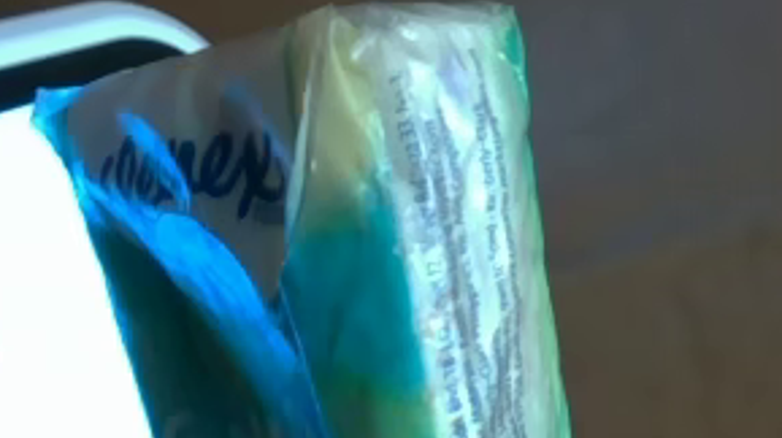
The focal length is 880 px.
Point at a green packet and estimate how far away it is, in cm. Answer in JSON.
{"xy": [301, 160], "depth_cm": 7.0}
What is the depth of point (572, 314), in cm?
21.8
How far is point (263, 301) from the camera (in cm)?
7.8
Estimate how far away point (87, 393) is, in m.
0.135
